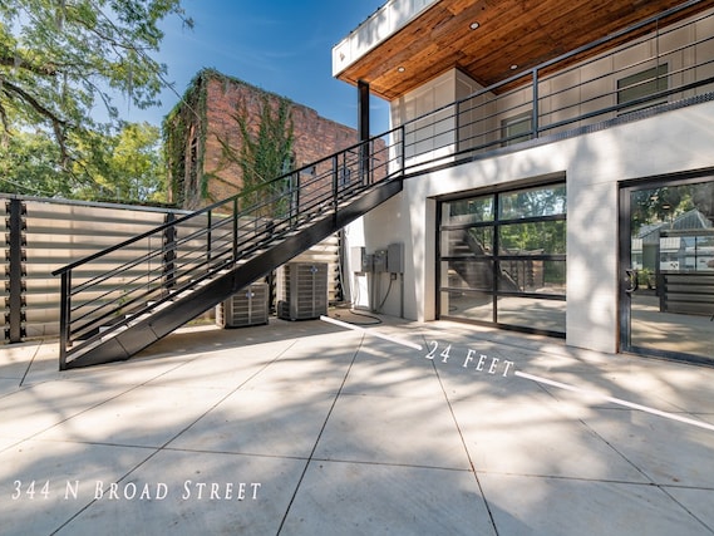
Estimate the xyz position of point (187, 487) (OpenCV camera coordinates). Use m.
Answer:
(-0.83, 1.07, 1.61)

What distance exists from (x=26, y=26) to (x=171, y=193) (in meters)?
5.59

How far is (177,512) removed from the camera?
1443 mm

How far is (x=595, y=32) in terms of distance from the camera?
5769 millimetres

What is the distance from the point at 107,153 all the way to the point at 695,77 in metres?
13.9

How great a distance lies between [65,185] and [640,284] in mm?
14037

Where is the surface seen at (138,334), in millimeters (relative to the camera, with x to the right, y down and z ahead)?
(-2503, 764, 3795)

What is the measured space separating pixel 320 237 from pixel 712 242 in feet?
15.8

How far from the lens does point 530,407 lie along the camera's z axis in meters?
2.46

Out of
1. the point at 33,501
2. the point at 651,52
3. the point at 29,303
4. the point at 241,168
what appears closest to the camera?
the point at 33,501

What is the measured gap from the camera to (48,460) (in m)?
1.84

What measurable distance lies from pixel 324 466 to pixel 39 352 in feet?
14.4

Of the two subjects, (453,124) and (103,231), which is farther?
(453,124)

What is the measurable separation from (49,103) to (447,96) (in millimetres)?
10075

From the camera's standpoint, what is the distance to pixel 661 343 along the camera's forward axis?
3.68 metres

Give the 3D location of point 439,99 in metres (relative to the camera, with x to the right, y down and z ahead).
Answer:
(1.91, -3.86, 7.38)

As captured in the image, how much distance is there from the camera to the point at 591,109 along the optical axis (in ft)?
21.5

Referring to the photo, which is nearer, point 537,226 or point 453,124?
point 537,226

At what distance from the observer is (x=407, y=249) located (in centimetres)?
636

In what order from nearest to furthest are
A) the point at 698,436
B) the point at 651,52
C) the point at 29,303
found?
the point at 698,436 < the point at 29,303 < the point at 651,52

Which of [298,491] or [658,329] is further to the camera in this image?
[658,329]

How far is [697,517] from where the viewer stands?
4.47 feet

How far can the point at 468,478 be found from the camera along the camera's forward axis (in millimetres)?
1639
